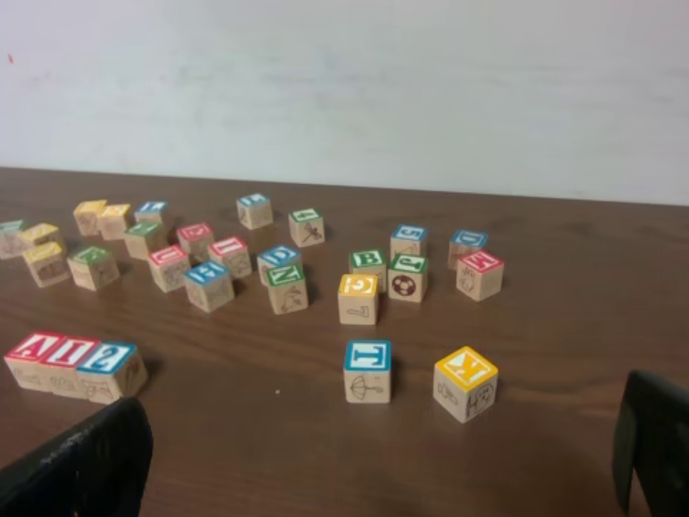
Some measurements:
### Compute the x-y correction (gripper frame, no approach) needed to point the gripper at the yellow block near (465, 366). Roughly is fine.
6 centimeters right, 12 centimeters down

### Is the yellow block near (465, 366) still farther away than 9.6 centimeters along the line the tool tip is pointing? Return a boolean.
True

